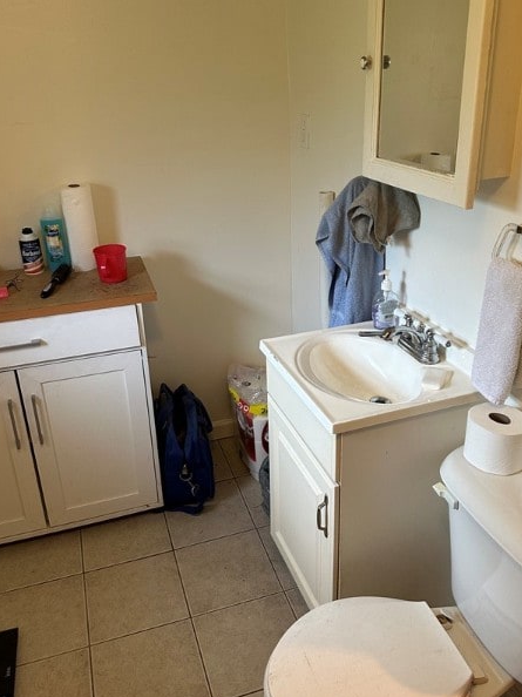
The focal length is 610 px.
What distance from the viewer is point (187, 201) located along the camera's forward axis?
7.52 feet

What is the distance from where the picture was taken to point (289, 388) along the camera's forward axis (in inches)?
62.2

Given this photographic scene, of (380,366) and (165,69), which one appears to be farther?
(165,69)

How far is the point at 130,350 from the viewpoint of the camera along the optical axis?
1.95 meters

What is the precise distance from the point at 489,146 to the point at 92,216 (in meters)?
1.40

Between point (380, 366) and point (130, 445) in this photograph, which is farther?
point (130, 445)

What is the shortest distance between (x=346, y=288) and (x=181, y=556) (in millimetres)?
1039

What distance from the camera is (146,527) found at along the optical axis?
2.18 m

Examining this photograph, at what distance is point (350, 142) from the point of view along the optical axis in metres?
1.84

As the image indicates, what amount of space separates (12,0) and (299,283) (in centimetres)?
137

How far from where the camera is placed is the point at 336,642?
1.26 meters

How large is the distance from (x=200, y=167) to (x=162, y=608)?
1511 millimetres

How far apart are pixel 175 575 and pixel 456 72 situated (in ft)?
5.36

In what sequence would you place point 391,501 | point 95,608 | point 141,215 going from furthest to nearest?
point 141,215
point 95,608
point 391,501

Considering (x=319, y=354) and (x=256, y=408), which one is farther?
(x=256, y=408)

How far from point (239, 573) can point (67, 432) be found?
2.35 ft

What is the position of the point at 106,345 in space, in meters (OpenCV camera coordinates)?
(-0.48, -0.01, 1.93)

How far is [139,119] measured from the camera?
2.14 m

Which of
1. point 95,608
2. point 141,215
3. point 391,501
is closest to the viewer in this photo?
point 391,501

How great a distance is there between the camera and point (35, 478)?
2.03m

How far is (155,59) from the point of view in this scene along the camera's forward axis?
2082 millimetres

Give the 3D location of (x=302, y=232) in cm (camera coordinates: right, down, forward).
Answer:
(16, -45, 236)

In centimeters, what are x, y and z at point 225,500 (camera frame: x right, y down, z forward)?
(-13, 57, 229)
